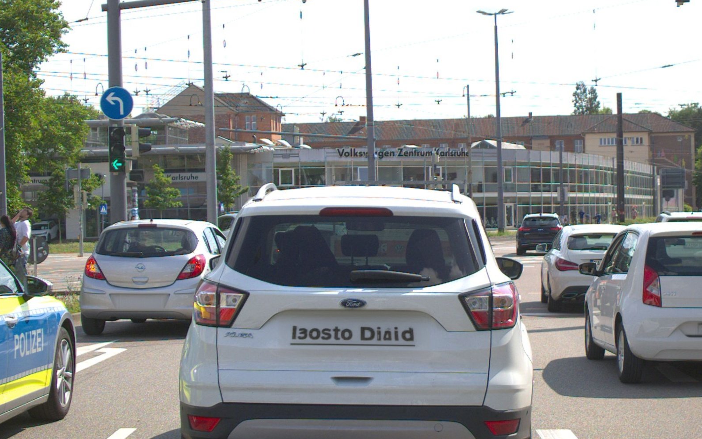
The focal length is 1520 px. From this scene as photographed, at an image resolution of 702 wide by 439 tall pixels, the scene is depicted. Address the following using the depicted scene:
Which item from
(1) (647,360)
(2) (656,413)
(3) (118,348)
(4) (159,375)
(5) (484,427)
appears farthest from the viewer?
(3) (118,348)

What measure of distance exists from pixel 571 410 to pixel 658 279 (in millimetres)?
1945

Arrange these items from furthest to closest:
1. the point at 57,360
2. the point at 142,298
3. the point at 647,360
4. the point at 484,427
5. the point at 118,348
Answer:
the point at 142,298 > the point at 118,348 > the point at 647,360 > the point at 57,360 > the point at 484,427

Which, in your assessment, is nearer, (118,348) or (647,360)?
(647,360)

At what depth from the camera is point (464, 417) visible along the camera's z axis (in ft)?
22.9

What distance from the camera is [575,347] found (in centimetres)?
1784

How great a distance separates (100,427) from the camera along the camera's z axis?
35.4ft

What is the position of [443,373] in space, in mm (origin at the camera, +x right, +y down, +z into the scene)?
(424, 704, 6983)

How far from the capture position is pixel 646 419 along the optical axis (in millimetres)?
11492

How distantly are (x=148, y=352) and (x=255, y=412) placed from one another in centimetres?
991

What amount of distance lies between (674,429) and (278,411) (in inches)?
187

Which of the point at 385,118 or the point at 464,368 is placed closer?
the point at 464,368

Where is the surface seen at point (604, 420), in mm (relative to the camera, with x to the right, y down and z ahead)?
(1894, 1492, 11311)

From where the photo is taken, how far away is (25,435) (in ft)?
34.2

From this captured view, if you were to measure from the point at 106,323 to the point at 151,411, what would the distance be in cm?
764

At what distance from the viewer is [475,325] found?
7041 mm

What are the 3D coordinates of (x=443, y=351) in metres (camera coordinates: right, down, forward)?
(0.43, 0.61, 7.02)

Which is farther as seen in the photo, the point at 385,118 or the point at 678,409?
the point at 385,118

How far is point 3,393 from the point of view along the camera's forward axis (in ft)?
30.1

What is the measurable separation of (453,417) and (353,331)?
23.8 inches

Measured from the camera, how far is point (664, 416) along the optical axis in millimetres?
11632

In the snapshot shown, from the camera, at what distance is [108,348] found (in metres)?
17.3

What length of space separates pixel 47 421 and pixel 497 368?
467cm
